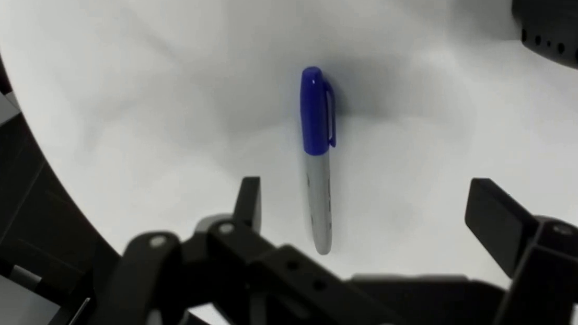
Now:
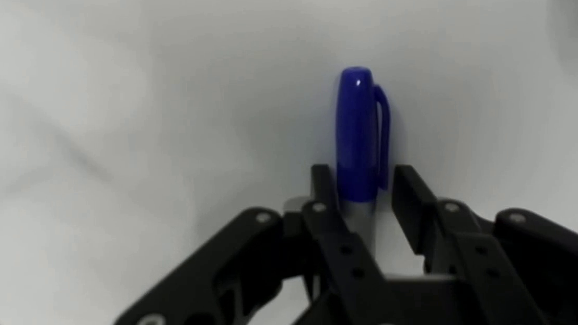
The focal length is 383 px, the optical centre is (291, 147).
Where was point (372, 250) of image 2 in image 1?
[331, 185]
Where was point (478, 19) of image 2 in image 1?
[400, 31]
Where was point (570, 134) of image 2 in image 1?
[469, 109]
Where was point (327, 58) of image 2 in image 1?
[296, 58]
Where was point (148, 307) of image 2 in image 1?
on the gripper
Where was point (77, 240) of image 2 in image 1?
[138, 174]
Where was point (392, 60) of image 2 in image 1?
[341, 59]
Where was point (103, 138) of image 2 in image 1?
[152, 109]
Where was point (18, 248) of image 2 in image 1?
[102, 178]
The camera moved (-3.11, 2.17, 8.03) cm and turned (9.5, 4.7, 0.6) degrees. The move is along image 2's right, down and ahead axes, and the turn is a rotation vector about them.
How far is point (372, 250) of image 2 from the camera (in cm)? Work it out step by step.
Same point in image 1: (331, 185)
Lens distortion: small
Without the rotation = (331, 185) rotated by (-9.5, -4.7, -0.6) degrees = (301, 250)
Shift in x = 301 − 372 = -71 px
Pixels from centre = 301 − 291 = 10 px
Depth = (focal length × move right − pixels from centre × move ahead) ÷ shift = (383 × (-3.11) − 10 × 8.03) ÷ (-71) = (-1191.13 − 80.3) ÷ (-71) = -1271.43 ÷ (-71) = 17.9 cm
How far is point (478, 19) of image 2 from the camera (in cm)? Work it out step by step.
Same point in image 1: (400, 31)
Lens distortion: small
Without the rotation = (400, 31) rotated by (-9.5, -4.7, -0.6) degrees = (363, 98)
Shift in x = 363 − 478 = -115 px
Pixels from centre = 363 − 291 = 72 px
Depth = (focal length × move right − pixels from centre × move ahead) ÷ shift = (383 × (-3.11) − 72 × 8.03) ÷ (-115) = (-1191.13 − 578.16) ÷ (-115) = -1769.29 ÷ (-115) = 15.4 cm
